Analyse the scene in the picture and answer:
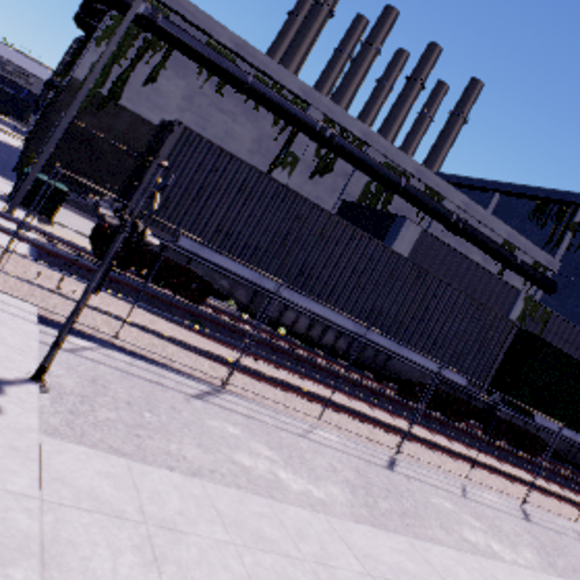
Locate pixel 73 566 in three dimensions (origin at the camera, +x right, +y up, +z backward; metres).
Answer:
(-1.42, -1.89, -5.13)

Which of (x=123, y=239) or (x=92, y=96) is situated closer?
(x=123, y=239)

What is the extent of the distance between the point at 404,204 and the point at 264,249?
22233mm

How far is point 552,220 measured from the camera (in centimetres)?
4519

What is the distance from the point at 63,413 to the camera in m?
8.92

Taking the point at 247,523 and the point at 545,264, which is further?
the point at 545,264

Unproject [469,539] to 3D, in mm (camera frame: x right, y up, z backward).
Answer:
(3252, -4437, -11687)

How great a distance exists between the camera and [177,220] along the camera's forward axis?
1713 centimetres

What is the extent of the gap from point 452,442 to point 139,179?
10.9 m

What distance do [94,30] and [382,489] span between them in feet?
127

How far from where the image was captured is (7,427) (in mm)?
6810

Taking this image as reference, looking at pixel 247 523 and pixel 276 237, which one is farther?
pixel 276 237

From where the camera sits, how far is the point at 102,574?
5176 millimetres

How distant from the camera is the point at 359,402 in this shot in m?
17.4

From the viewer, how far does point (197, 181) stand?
17.0m

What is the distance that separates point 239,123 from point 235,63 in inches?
117

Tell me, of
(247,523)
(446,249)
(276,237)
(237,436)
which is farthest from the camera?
(446,249)

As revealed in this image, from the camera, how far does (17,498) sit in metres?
5.70

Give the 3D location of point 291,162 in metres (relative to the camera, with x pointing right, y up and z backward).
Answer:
(0.31, 6.83, -35.57)

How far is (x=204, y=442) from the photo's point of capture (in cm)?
989

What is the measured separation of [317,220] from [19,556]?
1394 cm

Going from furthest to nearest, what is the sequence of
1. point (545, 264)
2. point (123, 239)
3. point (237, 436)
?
point (545, 264), point (237, 436), point (123, 239)

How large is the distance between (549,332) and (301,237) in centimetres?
2135
